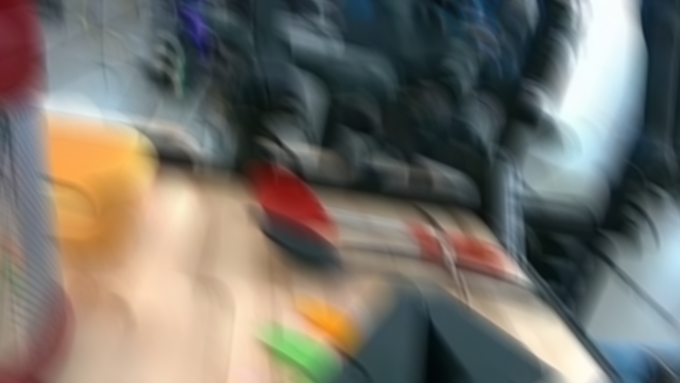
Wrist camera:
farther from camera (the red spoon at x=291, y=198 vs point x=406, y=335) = The red spoon at x=291, y=198
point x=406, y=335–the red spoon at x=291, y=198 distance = 47.0 cm
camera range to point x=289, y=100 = 61.3 cm
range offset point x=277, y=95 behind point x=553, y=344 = 14.3 cm
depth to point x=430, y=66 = 52.3 cm
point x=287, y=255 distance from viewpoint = 47.3 cm
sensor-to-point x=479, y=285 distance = 51.9 cm
